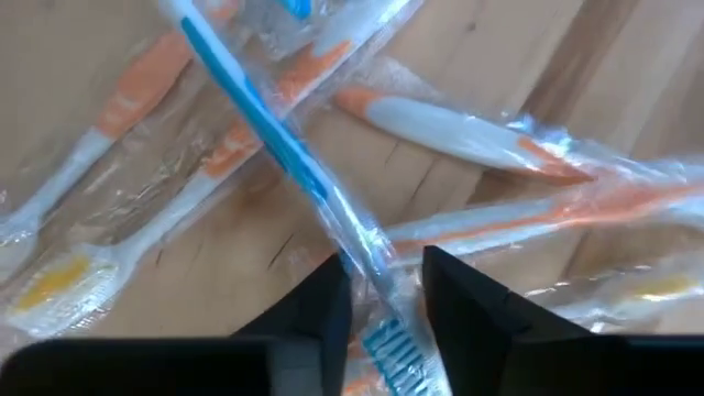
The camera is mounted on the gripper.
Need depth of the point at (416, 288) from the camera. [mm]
approximately 104 millimeters
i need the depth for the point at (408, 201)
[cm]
approximately 11.9 centimeters
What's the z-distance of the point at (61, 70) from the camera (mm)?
approximately 107 millimeters
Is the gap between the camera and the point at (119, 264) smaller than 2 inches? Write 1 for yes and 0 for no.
0
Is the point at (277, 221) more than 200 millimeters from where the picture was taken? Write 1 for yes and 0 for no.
0
